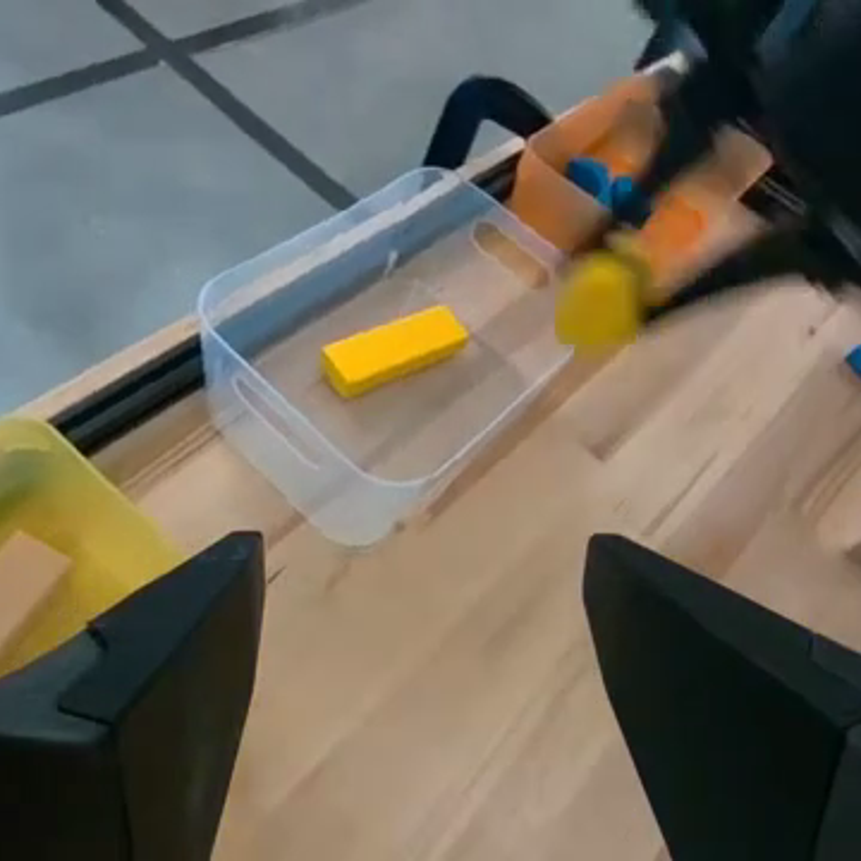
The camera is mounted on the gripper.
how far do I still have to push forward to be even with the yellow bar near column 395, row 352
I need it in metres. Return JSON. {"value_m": 0.345}
